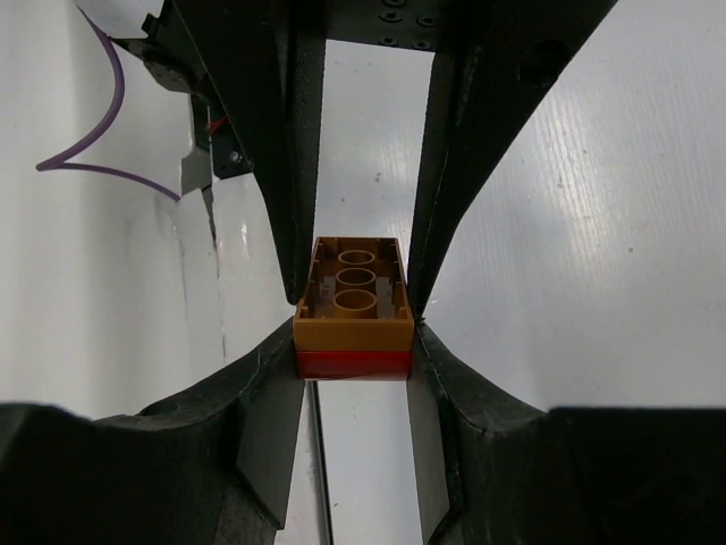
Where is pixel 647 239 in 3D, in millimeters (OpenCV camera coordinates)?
(213, -24, 342)

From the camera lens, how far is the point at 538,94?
80 mm

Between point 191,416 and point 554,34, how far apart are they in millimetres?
83

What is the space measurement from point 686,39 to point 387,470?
1.411 feet

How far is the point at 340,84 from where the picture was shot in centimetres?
45.0

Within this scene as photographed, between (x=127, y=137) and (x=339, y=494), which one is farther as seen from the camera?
(x=127, y=137)

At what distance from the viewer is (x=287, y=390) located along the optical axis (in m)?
0.111

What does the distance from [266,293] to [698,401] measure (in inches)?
14.62

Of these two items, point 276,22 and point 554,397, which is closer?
point 276,22

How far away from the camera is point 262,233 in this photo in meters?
0.454

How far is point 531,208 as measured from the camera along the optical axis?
1.226ft

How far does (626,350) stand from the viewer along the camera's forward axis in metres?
0.338

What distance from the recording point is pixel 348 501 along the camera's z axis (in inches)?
15.69

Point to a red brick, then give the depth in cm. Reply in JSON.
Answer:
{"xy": [354, 362], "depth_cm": 12.1}

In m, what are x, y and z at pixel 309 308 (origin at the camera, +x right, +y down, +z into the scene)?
(-0.018, 0.011, 0.127)

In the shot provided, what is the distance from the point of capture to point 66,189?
0.576 meters

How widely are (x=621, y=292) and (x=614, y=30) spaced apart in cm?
21.8

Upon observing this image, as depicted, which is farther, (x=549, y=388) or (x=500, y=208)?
(x=500, y=208)
